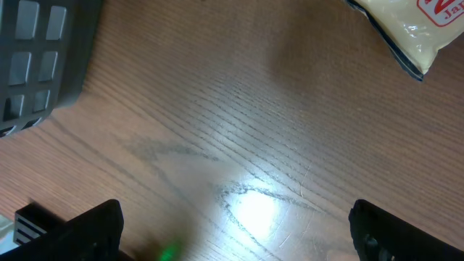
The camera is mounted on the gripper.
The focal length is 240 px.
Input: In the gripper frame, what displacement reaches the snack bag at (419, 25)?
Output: 10.4 cm right, 6.8 cm up, 7.2 cm forward
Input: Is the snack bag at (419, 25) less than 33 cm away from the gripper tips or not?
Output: Yes
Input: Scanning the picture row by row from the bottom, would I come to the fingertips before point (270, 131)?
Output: Yes
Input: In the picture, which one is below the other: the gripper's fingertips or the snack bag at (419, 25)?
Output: The gripper's fingertips
